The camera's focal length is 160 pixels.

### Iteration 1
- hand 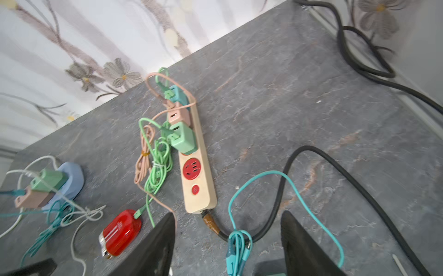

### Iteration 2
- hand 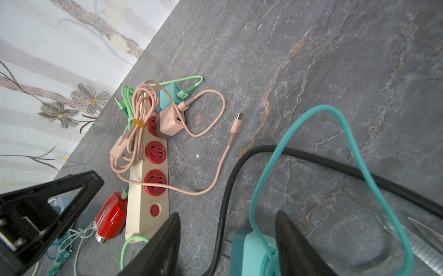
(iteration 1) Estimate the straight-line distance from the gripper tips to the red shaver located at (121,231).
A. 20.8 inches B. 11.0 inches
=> B.
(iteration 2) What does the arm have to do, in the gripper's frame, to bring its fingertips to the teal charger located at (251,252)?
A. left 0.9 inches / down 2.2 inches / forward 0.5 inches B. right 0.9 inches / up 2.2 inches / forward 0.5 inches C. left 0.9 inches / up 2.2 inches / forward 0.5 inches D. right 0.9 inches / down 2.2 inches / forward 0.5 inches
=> D.
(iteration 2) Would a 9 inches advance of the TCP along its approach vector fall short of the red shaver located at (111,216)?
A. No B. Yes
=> A.
